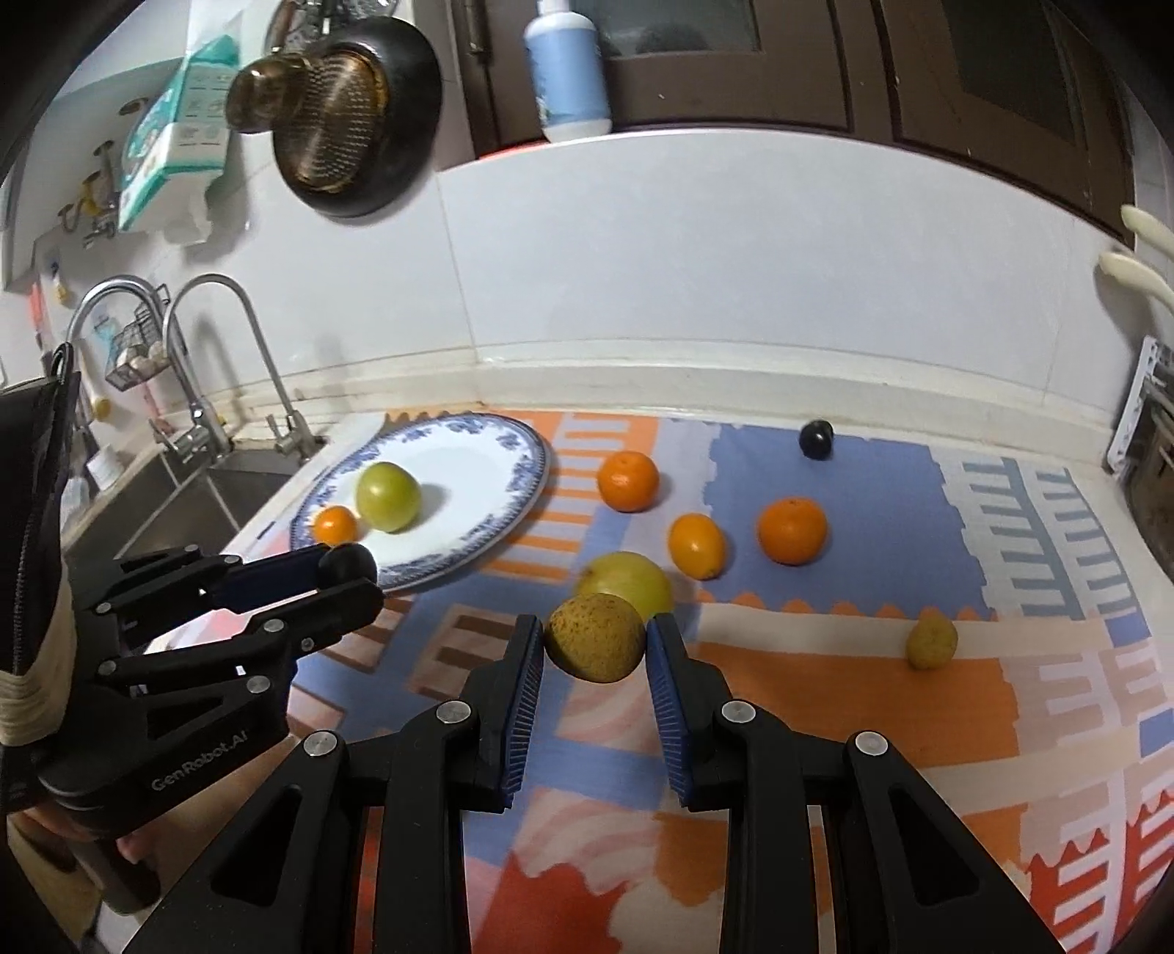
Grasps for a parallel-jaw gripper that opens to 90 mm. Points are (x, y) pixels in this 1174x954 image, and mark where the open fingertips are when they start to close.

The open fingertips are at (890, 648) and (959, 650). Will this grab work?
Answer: Yes

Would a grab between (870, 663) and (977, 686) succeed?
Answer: No

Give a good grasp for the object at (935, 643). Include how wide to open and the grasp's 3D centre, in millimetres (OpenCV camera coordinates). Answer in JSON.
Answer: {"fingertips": [[892, 623], [959, 680]], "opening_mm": 50, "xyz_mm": [168, 74, 174]}

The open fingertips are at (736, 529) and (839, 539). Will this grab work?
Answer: Yes

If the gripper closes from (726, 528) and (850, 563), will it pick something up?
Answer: Yes

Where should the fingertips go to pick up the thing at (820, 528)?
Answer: [[739, 533], [837, 553]]

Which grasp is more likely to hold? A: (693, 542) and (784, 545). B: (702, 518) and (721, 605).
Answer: B

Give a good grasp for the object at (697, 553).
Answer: [[648, 557], [743, 561]]

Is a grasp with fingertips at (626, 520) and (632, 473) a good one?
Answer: Yes

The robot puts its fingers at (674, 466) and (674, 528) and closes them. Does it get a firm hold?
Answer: No

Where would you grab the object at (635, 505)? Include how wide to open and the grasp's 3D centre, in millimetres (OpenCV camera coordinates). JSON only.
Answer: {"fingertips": [[583, 484], [679, 509]], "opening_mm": 70, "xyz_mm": [23, -6, 295]}

